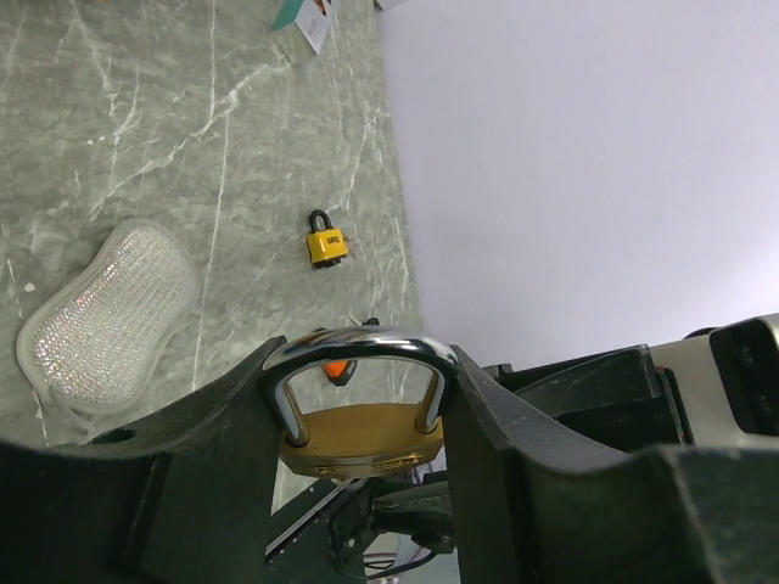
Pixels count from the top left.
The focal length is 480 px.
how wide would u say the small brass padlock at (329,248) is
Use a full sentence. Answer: The breadth of the small brass padlock at (329,248) is about 4.5 cm.
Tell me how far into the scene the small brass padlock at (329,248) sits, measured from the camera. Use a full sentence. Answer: From where the picture was taken, the small brass padlock at (329,248) is about 57.2 cm away.
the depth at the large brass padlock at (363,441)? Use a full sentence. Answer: The distance from the camera to the large brass padlock at (363,441) is 14.8 cm.
